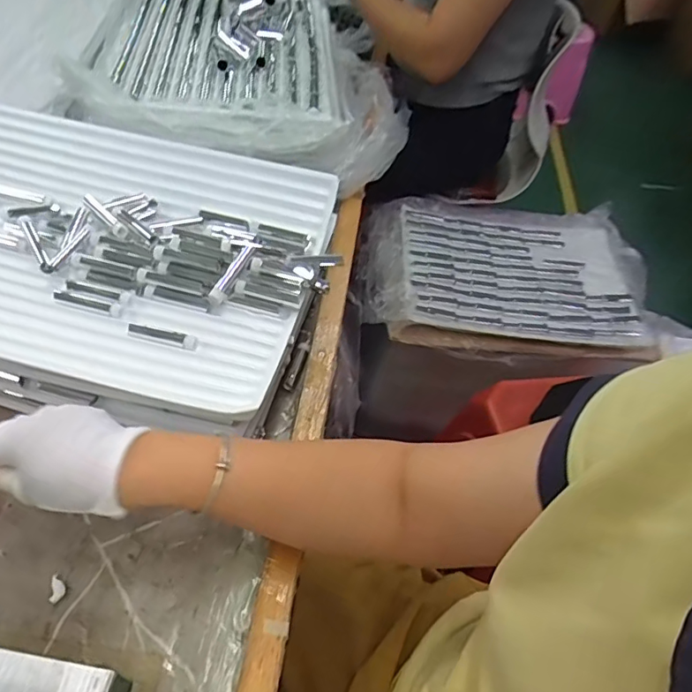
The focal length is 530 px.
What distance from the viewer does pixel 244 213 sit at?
1.882 feet

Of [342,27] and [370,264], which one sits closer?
[370,264]

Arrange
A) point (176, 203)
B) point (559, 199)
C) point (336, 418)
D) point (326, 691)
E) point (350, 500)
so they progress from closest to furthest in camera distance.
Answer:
point (350, 500) → point (326, 691) → point (176, 203) → point (336, 418) → point (559, 199)

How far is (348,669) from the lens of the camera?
1.568 ft

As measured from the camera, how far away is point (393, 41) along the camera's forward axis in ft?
3.597

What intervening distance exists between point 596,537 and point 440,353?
0.712 meters

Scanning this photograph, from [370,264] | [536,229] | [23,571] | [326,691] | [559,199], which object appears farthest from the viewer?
[559,199]

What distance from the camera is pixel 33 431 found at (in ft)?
1.135

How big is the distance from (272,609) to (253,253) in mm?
319

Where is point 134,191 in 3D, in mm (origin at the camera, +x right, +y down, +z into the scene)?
(-236, -171, 579)

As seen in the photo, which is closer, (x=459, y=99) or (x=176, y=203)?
(x=176, y=203)

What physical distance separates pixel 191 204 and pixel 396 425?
70.0 cm

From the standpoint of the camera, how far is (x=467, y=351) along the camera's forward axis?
94.2 cm

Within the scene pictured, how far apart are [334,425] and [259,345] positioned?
44.2 centimetres

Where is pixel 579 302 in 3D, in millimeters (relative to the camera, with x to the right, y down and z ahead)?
(424, -76, 1010)

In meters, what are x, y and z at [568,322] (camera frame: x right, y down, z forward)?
(0.392, -0.038, 0.975)

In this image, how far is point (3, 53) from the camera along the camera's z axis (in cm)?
82.7

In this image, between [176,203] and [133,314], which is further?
[176,203]

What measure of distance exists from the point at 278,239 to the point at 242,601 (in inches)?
13.82

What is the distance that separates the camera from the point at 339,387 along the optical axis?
2.864ft

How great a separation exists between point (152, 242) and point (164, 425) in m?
0.180

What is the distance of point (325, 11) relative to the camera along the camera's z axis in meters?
0.982

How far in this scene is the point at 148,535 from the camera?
1.416ft
